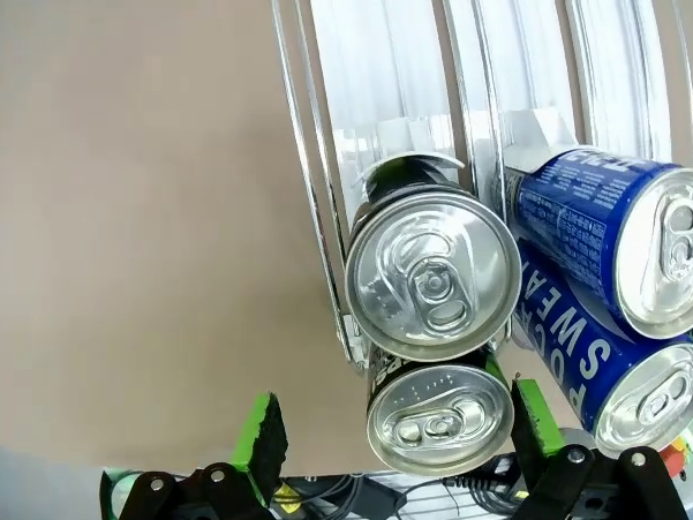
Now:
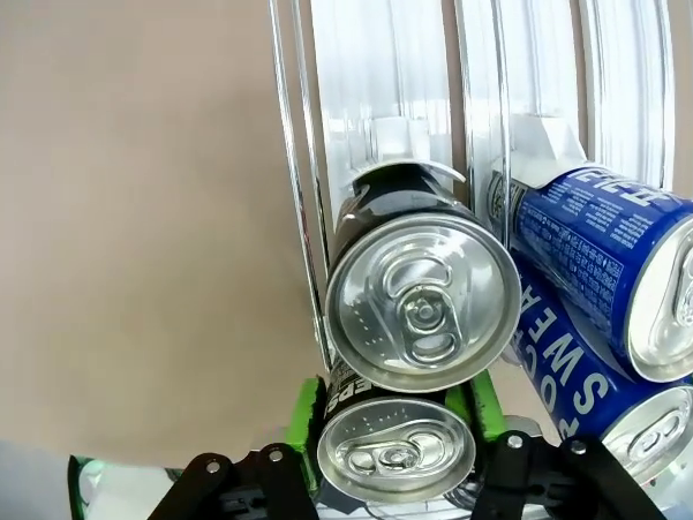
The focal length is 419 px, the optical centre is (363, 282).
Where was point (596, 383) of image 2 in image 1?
[599, 348]
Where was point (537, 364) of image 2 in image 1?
[546, 341]
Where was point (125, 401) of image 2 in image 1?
[155, 410]
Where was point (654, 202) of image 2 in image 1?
[632, 166]
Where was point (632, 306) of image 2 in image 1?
[617, 261]
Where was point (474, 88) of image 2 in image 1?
[470, 90]
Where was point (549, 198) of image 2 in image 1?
[542, 180]
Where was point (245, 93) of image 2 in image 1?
[258, 109]
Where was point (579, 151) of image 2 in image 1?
[571, 138]
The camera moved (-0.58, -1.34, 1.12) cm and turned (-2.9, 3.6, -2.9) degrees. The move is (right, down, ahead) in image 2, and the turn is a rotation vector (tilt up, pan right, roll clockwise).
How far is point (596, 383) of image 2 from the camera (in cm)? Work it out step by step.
Same point in image 1: (599, 348)
Lens distortion: too large to triangulate
Depth by eye ≈ 12.2 cm
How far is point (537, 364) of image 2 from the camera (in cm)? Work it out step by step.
Same point in image 1: (546, 341)
Lens distortion: too large to triangulate
Depth by eye ≈ 15.8 cm
